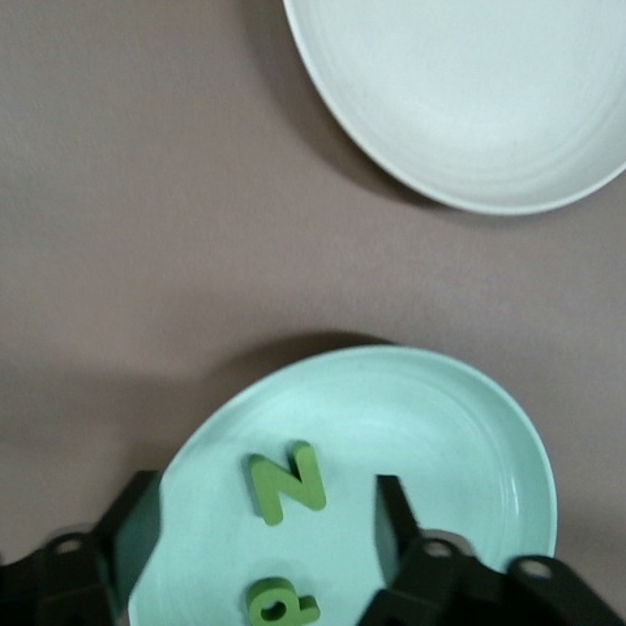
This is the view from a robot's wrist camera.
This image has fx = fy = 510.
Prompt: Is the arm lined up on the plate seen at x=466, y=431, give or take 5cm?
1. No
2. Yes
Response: 1. No

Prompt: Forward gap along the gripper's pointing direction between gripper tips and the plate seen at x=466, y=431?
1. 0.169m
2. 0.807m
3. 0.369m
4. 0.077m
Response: 4. 0.077m

